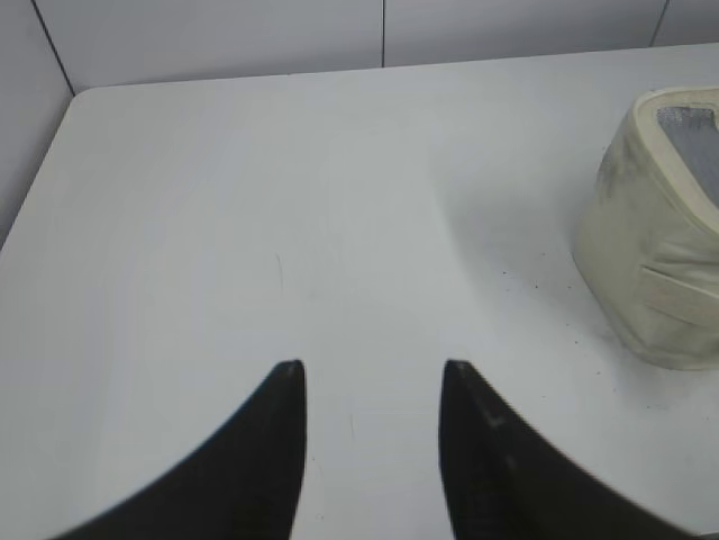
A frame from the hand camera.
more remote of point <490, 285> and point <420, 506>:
Point <490, 285>.
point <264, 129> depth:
62.3 centimeters.
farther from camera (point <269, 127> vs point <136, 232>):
Point <269, 127>.
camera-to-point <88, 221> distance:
52.6 centimeters.
